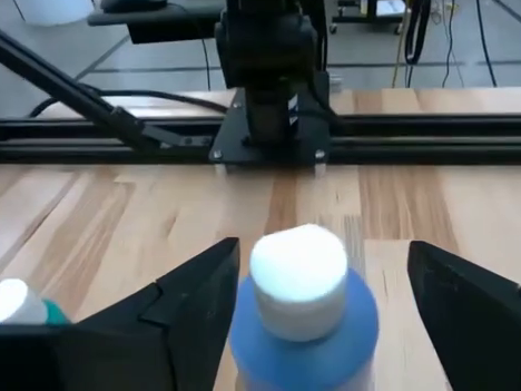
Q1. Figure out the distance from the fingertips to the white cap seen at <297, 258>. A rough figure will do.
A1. From the end effector fingertips to the white cap seen at <297, 258> it is 17 mm.

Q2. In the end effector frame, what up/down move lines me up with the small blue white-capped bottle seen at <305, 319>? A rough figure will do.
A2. Relative to where the jaws point in the wrist view, the small blue white-capped bottle seen at <305, 319> is 7 mm down.

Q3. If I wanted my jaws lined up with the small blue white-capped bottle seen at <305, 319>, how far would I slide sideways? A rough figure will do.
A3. The left/right gap between the gripper fingers and the small blue white-capped bottle seen at <305, 319> measures 7 mm left.

